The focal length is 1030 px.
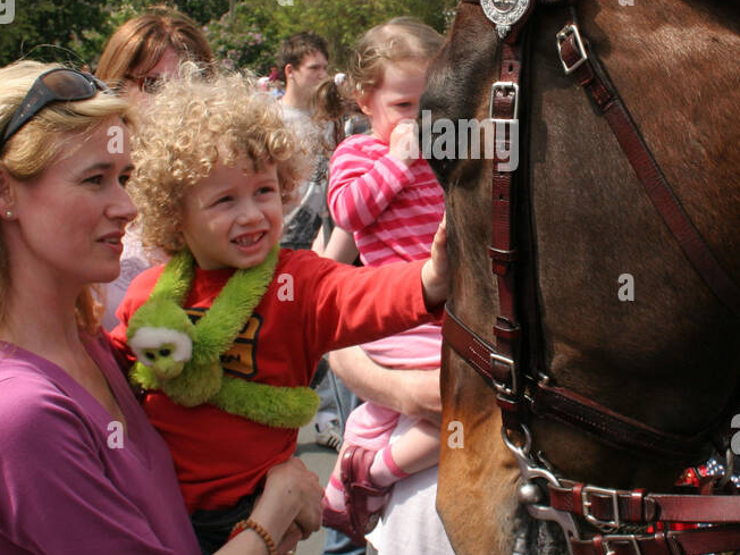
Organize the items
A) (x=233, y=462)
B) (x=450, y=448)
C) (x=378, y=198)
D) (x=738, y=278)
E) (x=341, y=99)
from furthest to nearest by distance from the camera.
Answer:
(x=341, y=99) → (x=378, y=198) → (x=233, y=462) → (x=450, y=448) → (x=738, y=278)

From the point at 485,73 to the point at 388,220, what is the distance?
1.62m

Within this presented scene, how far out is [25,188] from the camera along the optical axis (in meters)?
2.05

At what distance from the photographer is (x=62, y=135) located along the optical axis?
2031 millimetres

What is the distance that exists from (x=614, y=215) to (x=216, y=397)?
3.70ft

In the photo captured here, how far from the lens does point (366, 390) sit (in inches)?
110

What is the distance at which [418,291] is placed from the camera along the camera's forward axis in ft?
7.30

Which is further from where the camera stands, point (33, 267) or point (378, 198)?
point (378, 198)

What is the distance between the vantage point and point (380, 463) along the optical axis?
2733mm

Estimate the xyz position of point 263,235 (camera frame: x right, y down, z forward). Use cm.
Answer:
(-24, -10, 240)

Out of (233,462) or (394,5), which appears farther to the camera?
(394,5)

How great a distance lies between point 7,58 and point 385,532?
36139 mm

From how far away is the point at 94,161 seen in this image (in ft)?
6.79

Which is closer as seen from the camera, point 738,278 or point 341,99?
point 738,278

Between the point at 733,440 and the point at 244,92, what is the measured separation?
1.34 m

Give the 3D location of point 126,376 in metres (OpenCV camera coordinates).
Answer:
(-0.54, 0.22, 2.39)

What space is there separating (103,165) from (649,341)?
3.74 ft

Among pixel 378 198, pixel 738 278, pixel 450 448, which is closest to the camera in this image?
pixel 738 278

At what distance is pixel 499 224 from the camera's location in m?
1.58

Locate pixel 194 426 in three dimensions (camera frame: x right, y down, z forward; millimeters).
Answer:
(-377, 319, 2316)

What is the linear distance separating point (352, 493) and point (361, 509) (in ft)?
0.16

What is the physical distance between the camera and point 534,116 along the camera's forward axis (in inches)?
59.8

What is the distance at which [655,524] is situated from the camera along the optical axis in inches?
64.8
